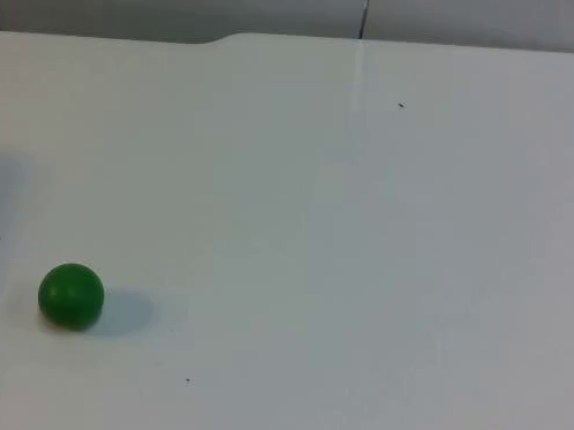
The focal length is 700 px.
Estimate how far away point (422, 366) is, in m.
0.47
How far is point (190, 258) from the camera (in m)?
0.53
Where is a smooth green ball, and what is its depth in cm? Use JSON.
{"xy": [70, 291], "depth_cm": 45.4}
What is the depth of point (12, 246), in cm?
53.1
